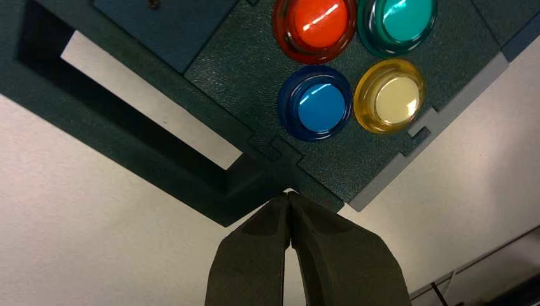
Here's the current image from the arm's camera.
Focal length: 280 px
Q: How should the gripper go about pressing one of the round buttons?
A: Close the fingers and push straight down gently on the middle of the button, keeping clear of the ones beside it.
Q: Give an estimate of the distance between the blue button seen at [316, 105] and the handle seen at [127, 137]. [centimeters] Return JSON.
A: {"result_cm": 7.7}
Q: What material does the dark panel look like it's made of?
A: It looks like textured hard plastic.
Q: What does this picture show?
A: A dark gripper reaches toward a dark panel with four round, colored buttons and a long slot along one side, resting on a pale surface.
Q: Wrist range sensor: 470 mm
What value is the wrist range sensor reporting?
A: The wrist range sensor reports 470 mm.
